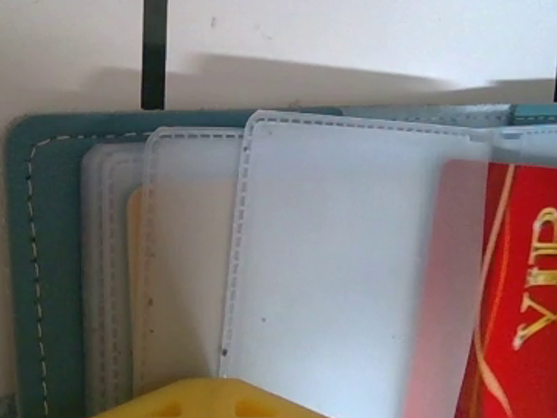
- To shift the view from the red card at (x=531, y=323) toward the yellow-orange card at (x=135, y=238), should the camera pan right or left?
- Left
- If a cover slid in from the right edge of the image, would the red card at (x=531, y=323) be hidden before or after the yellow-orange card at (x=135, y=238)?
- Before
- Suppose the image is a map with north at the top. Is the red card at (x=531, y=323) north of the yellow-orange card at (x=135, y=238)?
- No
